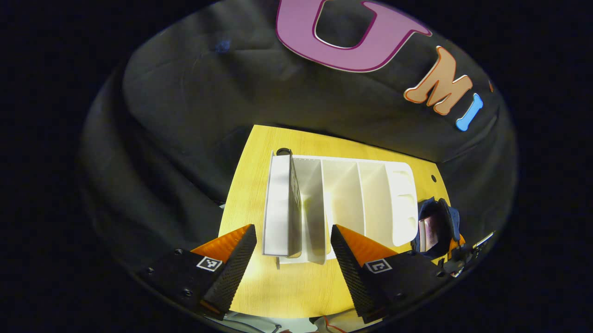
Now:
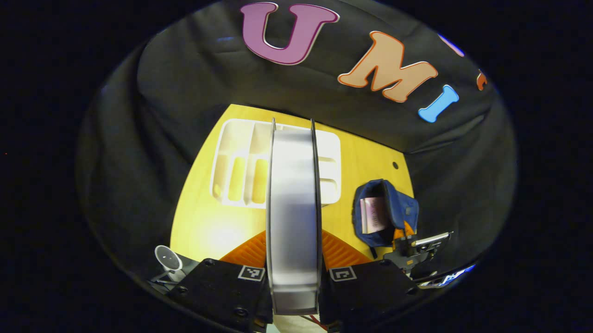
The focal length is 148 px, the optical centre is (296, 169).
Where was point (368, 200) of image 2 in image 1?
[426, 221]
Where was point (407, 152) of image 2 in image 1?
[440, 162]
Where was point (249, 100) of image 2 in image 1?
[279, 119]
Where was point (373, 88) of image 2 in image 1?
[429, 103]
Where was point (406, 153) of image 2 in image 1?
[439, 163]
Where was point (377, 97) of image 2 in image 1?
[427, 111]
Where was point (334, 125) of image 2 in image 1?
[378, 144]
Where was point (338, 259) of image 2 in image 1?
on the gripper
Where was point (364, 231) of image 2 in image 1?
[422, 249]
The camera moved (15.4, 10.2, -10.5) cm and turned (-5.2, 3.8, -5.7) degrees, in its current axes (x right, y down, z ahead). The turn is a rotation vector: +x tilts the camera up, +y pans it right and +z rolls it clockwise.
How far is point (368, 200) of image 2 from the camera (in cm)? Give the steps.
In image 1: (426, 221)
Lens distortion: too large to triangulate
Estimated depth ≈ 54.0 cm
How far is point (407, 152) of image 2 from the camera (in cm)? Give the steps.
In image 1: (440, 162)
Lens distortion: too large to triangulate
Estimated depth ≈ 81.9 cm
